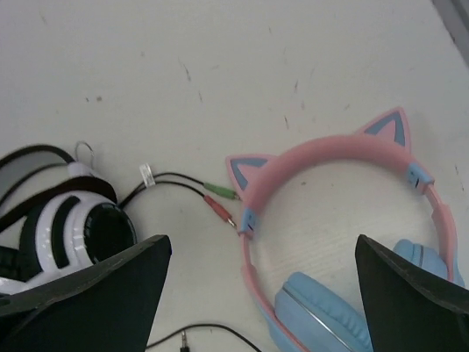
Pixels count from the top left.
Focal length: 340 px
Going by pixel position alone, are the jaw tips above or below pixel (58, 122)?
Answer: Below.
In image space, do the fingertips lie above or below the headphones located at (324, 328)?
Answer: Above.
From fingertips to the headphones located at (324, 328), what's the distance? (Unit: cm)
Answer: Around 10.9 cm.
